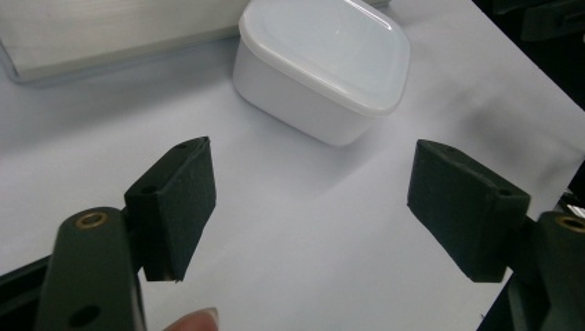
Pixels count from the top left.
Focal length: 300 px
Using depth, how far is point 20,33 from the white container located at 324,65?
19.6 cm.
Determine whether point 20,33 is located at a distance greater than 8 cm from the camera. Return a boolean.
True
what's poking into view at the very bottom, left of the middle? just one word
finger
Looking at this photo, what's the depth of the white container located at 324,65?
19.8 cm.
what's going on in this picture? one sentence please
a gripper with two dark jaws is open over a white surface, with a white lidded container in front of it, part of a pale boxy object at the upper left and a fingertip at the bottom edge.
